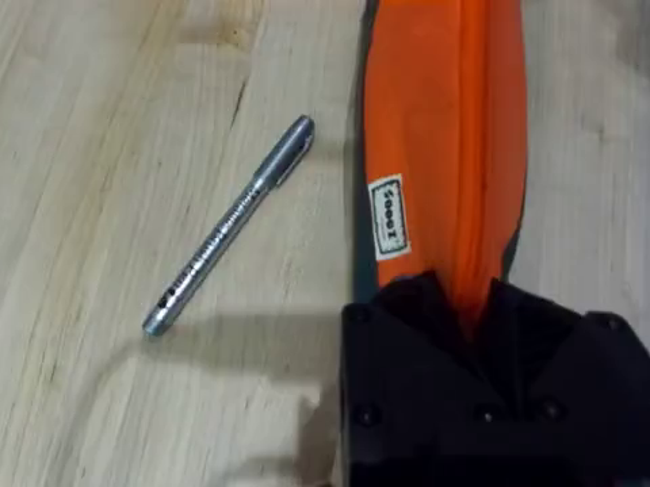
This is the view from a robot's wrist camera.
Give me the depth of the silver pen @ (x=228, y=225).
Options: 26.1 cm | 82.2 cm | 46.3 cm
26.1 cm
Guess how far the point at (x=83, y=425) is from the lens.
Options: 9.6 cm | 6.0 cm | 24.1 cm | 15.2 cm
24.1 cm
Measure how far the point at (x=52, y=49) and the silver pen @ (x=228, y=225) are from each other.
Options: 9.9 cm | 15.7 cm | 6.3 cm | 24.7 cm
15.7 cm
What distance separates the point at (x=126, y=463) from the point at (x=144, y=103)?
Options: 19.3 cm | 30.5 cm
19.3 cm
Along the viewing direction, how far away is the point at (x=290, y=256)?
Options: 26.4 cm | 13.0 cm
26.4 cm
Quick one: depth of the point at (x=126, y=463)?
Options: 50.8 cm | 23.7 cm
23.7 cm
